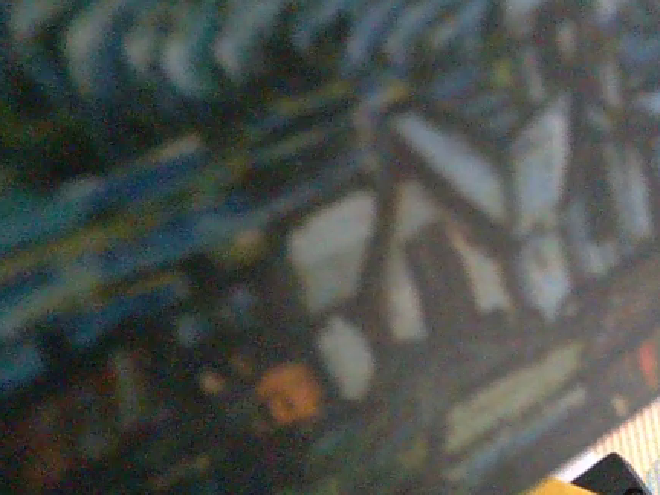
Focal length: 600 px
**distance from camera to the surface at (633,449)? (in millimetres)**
approximately 648 mm

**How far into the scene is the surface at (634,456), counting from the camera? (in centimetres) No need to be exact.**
approximately 64 cm

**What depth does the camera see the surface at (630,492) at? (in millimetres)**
approximately 179 mm

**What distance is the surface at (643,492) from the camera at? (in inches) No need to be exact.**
approximately 7 in

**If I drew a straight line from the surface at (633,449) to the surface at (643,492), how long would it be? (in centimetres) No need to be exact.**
approximately 55 cm

